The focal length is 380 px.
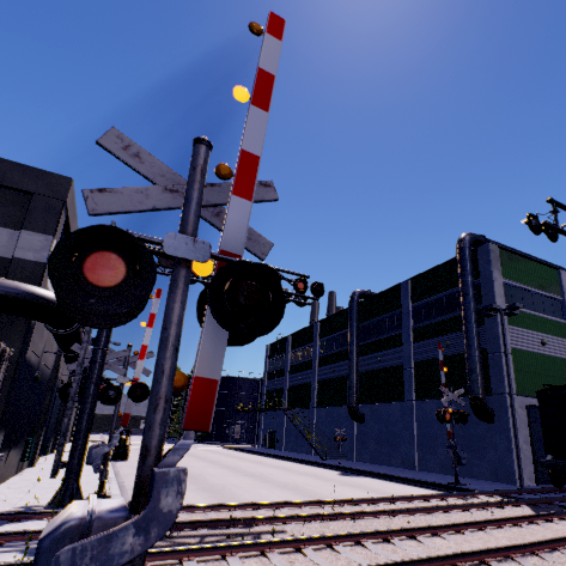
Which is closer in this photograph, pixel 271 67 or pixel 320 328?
pixel 271 67

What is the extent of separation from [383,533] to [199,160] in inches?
366

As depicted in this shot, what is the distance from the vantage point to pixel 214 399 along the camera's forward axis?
3457mm

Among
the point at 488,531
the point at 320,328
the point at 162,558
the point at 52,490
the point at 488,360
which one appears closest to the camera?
the point at 162,558

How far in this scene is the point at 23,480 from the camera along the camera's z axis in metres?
16.3

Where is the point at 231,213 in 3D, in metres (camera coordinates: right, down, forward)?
(-0.52, -0.71, 4.13)

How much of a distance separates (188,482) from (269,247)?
60.1 ft

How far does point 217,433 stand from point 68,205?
63691 millimetres

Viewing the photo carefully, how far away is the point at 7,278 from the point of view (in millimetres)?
13478

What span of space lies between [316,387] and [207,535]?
34.7 metres

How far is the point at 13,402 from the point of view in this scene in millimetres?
14488

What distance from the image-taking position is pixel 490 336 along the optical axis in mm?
22963

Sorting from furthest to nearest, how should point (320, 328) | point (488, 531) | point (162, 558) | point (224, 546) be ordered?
point (320, 328) > point (488, 531) > point (224, 546) > point (162, 558)

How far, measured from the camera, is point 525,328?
78.7 ft

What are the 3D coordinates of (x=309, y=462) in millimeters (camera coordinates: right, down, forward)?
(2359, 15483, 31996)

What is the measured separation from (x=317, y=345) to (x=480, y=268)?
2319 centimetres

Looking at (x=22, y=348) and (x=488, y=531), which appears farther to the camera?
(x=22, y=348)

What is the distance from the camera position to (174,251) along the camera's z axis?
360 cm

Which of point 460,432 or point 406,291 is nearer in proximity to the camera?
point 460,432

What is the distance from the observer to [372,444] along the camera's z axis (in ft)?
103

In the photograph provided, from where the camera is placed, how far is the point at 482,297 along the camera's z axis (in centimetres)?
2416

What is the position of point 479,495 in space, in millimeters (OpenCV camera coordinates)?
(8483, 9202, 15286)

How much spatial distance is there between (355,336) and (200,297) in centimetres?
3290
